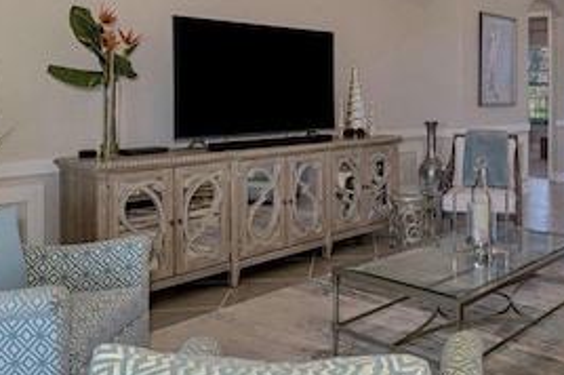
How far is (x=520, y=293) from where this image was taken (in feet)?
12.2

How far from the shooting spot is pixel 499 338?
3141 millimetres

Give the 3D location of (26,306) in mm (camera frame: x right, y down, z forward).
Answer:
(-791, 363, 2365)

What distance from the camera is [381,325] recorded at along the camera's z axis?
3.47 meters

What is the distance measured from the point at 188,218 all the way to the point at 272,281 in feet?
2.50

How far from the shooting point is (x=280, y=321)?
3.70m

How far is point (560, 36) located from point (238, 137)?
16.0 feet

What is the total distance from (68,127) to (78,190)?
479mm

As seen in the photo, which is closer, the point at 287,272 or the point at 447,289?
the point at 447,289

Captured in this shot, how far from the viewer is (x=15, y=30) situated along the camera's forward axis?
3905 millimetres

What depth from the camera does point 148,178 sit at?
3.90 meters

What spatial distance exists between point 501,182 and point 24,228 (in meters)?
3.31

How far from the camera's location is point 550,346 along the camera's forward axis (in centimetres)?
301

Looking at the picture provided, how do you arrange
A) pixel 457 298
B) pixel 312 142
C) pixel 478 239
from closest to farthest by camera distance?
pixel 457 298
pixel 478 239
pixel 312 142

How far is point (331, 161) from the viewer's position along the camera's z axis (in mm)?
4747

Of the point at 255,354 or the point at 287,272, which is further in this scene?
the point at 287,272

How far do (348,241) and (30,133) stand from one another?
247cm

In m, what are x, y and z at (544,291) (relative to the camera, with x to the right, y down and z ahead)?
(1.61, 0.65, 3.74)

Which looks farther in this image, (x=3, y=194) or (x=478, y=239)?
(x=3, y=194)

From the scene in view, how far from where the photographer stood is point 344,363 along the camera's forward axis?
1.04m

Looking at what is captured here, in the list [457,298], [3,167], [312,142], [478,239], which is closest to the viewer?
[457,298]

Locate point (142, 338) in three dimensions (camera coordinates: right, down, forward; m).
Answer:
(-0.54, 0.60, 2.94)

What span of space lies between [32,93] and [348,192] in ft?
7.25
